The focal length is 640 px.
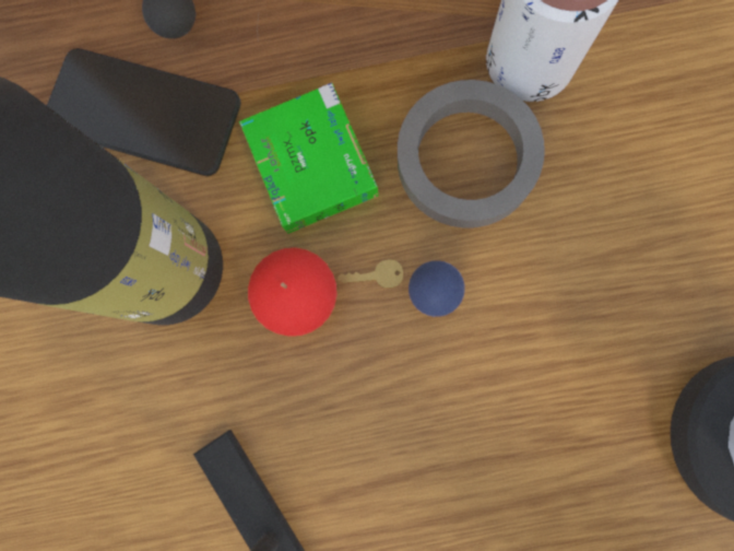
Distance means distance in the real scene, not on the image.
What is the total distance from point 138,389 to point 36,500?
0.11 metres

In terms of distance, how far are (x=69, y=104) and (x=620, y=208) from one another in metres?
0.43

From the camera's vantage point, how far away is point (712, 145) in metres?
0.48

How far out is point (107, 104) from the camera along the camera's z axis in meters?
0.49

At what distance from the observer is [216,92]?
19.38 inches

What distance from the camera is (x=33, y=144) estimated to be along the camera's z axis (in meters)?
0.24

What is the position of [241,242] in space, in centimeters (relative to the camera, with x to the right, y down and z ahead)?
(-9.5, -2.5, 48.3)

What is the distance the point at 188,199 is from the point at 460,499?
0.30 meters

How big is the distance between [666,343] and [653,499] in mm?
109

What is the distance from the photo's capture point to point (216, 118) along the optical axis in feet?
1.60

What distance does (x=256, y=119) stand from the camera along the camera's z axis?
1.537ft

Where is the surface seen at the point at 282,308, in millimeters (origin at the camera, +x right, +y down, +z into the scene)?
(-56, 22, 419)

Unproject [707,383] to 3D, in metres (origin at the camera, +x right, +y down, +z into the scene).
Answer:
(0.226, 0.071, 0.422)

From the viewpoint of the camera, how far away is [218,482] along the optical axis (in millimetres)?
446

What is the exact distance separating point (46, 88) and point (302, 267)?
0.27 metres

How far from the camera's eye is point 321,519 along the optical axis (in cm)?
45.1

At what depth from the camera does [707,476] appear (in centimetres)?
41.0
